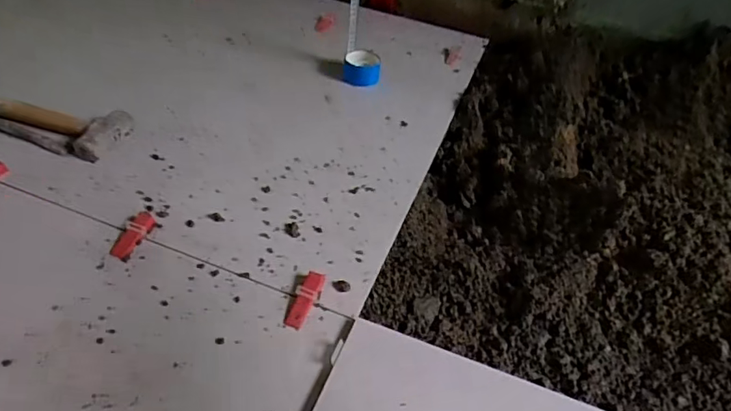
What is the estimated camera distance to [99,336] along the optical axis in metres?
0.61

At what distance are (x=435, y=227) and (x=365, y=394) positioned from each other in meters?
0.33

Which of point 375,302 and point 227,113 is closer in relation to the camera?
point 375,302

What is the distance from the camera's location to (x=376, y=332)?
640 mm

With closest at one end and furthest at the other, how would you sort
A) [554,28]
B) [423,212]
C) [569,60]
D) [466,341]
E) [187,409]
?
[187,409], [466,341], [423,212], [569,60], [554,28]

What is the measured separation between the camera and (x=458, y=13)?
1.25m

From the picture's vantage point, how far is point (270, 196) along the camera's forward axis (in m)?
0.81

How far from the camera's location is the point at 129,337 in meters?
0.61

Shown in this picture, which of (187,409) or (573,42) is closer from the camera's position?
(187,409)

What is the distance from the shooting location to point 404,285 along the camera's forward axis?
70.9 centimetres

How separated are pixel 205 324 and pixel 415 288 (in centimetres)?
27.5

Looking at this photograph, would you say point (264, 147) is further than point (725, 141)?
No

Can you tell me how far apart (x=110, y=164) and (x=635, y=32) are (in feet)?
3.55

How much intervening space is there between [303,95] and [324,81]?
6.2 centimetres

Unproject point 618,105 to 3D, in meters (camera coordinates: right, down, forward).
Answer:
(0.541, -0.214, 1.110)

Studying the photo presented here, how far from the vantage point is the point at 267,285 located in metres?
0.69

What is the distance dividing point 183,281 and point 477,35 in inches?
36.48

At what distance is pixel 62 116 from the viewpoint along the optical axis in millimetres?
848

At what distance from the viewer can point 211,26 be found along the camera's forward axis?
1215 mm

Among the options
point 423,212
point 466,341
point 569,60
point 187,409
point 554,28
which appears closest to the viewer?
point 187,409

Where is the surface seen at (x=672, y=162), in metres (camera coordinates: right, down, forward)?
(0.556, -0.077, 0.939)

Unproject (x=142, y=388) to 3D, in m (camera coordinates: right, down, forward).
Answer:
(-0.246, 0.202, 0.572)

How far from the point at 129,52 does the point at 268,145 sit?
434 millimetres
